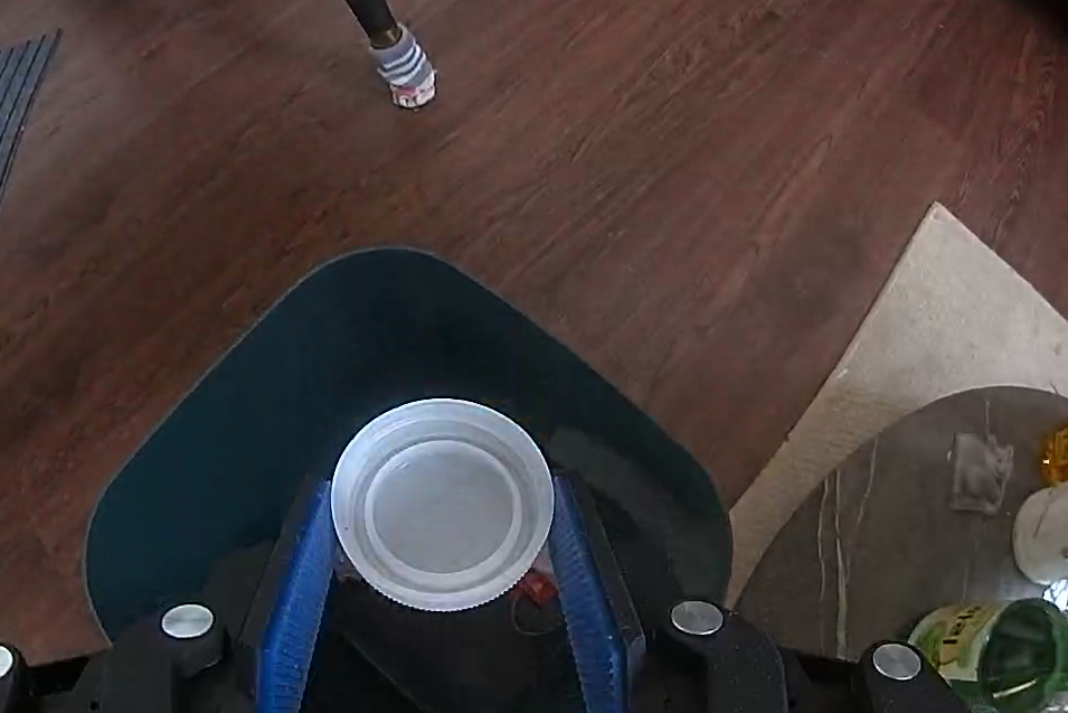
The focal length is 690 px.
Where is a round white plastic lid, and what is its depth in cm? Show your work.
Pixel: (444, 487)
Edge pixels: (442, 400), (442, 610)
Size in the image = 610 - 400 = 210 px
Physical size ≈ 4.0 cm
Distance from the camera = focal length * physical size / size in the image = 690 * 4.0 / 210 = 13.1 cm
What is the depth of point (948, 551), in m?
0.330
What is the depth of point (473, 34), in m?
0.737
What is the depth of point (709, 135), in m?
0.640
